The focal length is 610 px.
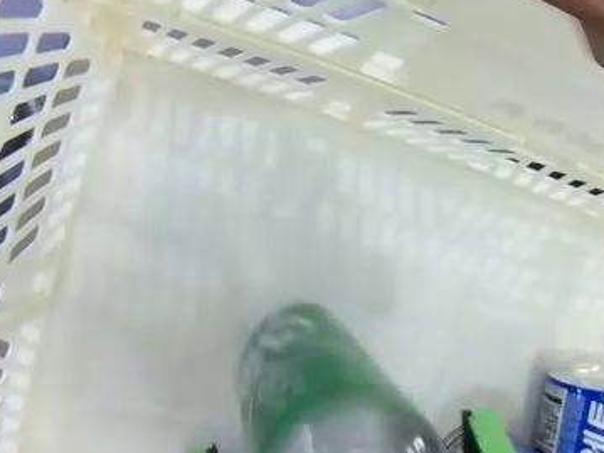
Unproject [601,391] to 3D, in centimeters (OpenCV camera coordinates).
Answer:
(14.5, 7.8, 26.3)

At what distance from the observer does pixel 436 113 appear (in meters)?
0.226

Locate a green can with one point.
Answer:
(345, 442)

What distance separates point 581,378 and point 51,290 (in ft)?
0.887

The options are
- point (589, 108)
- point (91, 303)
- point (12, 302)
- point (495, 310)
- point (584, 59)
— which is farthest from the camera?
point (495, 310)

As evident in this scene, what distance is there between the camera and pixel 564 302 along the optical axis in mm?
315

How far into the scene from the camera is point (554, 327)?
1.030 feet

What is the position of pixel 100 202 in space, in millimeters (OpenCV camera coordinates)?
(-97, -12, 282)

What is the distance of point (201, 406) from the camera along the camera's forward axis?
0.291m

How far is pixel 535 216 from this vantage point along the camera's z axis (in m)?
0.311

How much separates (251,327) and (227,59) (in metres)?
0.127

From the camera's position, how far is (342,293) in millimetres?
299

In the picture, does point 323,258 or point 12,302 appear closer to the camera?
point 12,302

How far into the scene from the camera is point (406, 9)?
14.3cm

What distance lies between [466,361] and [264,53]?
0.624ft

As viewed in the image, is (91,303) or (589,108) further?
(91,303)

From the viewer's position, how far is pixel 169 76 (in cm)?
28.2

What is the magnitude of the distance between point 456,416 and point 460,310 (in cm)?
5.7
